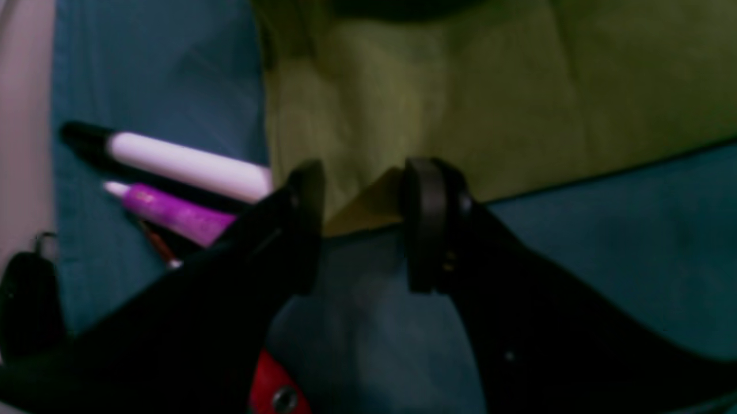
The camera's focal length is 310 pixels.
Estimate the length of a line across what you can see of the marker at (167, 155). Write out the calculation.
Actual size ≈ 1.6 cm
Edges: (162, 176), (171, 143)
Size in the image = sqrt((171 - 162)^2 + (176 - 143)^2) = 34 px
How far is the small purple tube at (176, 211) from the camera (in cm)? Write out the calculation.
Actual size ≈ 1.5 cm
Edges: (171, 230), (181, 199)
Size in the image = sqrt((181 - 171)^2 + (230 - 199)^2) = 33 px
Depth = focal length * actual size / size in the image = 310 * 1.5 / 33 = 14.1 cm
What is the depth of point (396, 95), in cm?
11.7
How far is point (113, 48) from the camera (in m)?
0.165
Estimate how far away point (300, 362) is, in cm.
14.2
